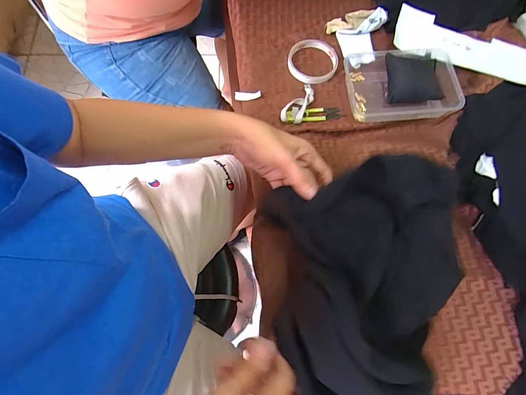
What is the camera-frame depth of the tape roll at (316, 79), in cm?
50.5
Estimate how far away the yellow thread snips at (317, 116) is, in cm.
47.3
